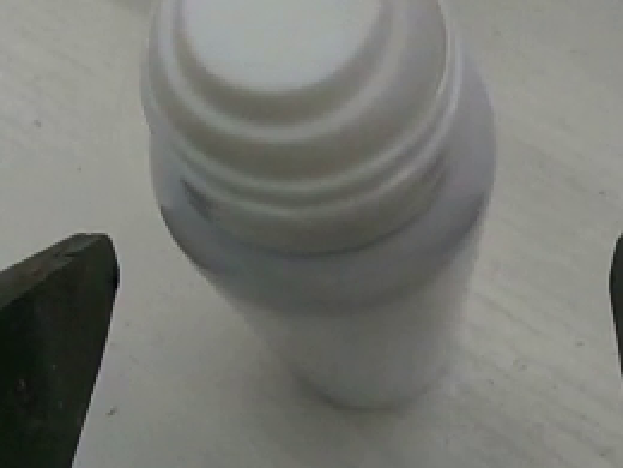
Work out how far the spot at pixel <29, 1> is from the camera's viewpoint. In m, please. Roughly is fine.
The spot at pixel <29, 1> sits about 0.26 m away.
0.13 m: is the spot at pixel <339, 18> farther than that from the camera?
No.
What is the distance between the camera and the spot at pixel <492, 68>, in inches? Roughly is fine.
That's 10 in.
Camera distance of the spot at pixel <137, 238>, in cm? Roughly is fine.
That's 24 cm.
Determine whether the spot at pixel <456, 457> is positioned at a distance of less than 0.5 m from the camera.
Yes.
